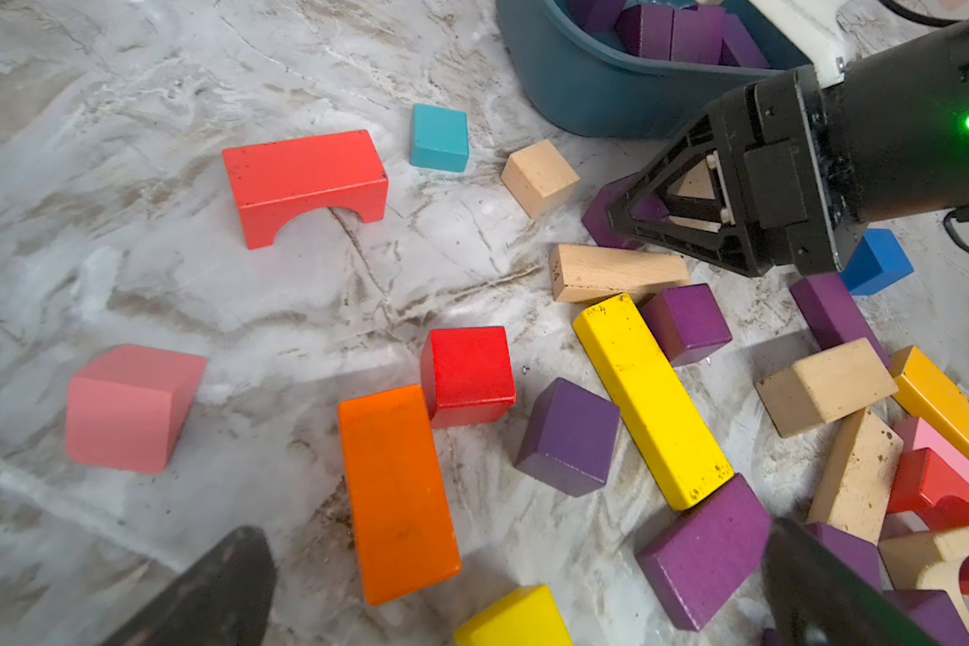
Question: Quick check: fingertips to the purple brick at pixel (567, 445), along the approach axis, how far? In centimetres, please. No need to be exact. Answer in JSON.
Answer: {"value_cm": 8}

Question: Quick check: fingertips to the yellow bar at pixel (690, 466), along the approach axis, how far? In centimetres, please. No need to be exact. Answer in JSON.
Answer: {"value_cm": 9}

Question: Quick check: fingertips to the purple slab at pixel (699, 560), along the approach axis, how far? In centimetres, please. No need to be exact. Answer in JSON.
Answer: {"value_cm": 6}

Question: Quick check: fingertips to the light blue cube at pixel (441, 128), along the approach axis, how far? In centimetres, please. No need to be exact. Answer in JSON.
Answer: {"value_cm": 19}

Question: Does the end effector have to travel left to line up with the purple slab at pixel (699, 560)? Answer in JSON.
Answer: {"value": false}

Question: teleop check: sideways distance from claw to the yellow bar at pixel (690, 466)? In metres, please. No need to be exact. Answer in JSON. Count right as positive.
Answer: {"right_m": 0.07}

